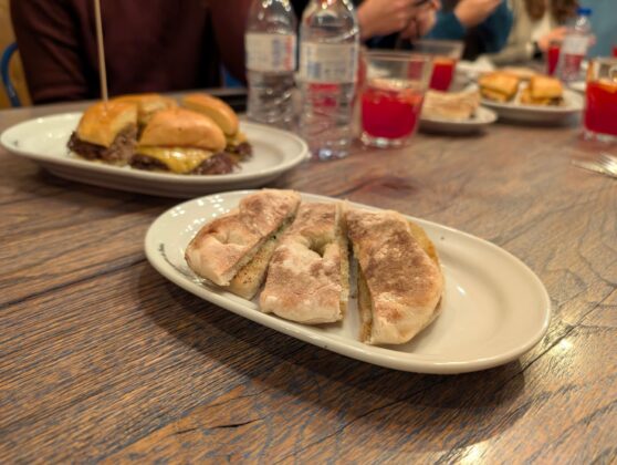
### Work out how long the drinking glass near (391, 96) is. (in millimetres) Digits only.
104

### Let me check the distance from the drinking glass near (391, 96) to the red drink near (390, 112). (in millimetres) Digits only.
19

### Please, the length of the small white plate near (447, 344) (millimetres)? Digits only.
262

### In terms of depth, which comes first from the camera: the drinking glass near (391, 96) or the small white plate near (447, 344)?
small white plate

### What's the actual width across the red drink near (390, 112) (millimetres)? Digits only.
62

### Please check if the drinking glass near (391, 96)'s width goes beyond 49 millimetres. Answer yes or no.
yes

